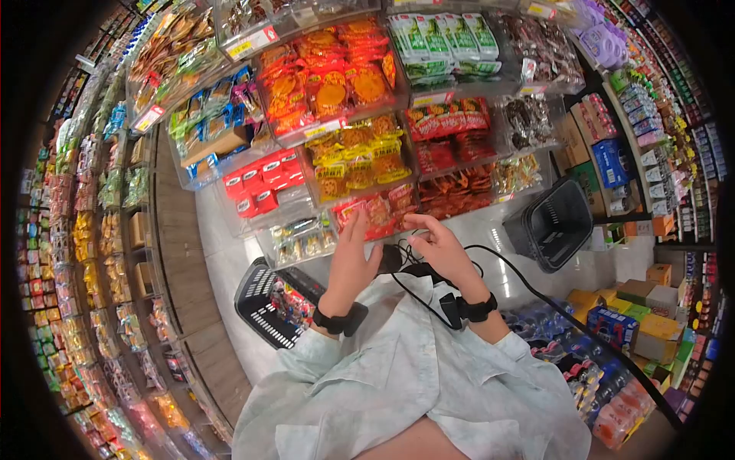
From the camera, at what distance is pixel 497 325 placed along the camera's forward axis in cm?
35.9

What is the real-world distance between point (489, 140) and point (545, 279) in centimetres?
134.0

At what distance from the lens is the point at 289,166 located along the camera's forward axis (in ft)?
2.145

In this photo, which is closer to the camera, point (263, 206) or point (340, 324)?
point (340, 324)

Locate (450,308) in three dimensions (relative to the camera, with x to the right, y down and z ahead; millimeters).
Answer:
(135, 132, 396)

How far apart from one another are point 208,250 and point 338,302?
1608 millimetres

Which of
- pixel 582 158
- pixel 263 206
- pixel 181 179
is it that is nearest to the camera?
pixel 181 179

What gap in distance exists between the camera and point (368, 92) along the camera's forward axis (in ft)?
1.452

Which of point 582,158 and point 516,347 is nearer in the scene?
point 516,347

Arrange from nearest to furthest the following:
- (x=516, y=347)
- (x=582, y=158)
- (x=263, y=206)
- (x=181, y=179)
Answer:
(x=516, y=347) → (x=181, y=179) → (x=263, y=206) → (x=582, y=158)

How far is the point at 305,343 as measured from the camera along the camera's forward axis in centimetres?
37.2

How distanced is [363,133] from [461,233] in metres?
1.048

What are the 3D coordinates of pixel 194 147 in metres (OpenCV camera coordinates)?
(-0.452, -0.220, 0.428)

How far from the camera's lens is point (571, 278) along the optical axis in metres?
1.406

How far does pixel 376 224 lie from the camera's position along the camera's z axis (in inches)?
31.19

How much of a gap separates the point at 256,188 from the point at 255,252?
3.662ft

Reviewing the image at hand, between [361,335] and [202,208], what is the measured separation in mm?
1714

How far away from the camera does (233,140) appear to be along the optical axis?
462 millimetres

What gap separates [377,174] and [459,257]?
0.398 m

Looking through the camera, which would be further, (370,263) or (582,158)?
(582,158)

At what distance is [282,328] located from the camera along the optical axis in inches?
46.78

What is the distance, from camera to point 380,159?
2.219 ft

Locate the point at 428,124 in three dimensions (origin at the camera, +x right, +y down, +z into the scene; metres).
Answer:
(0.154, -0.322, 0.622)
